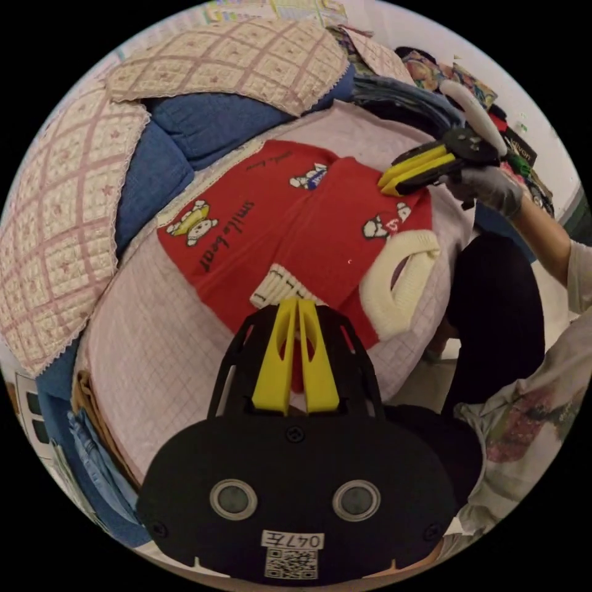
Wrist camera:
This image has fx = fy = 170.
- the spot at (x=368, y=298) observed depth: 23 centimetres
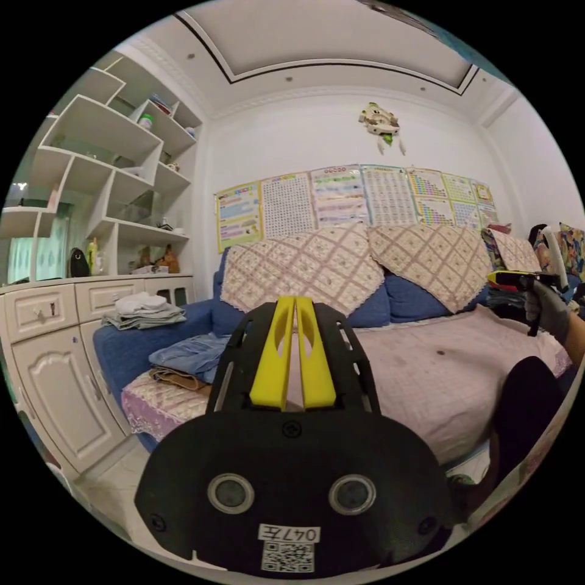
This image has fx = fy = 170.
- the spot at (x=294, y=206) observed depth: 153 centimetres
